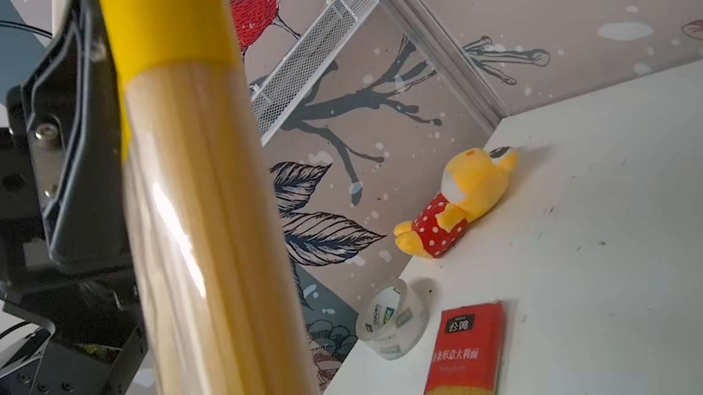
Would shoving the yellow plush toy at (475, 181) leftward bring it closer to the middle of the picture?
1: no
2: yes
Answer:
2
With the camera held level facing south, which way from centre lies the yellow plush toy, west or east?
1: east
2: west
Answer:
2
